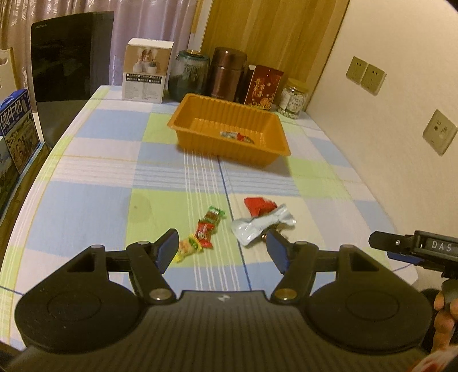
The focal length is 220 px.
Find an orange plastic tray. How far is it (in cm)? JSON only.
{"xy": [199, 119], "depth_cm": 60.3}
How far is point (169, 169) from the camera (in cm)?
42.5
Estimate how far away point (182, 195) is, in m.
0.385
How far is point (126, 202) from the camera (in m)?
0.337
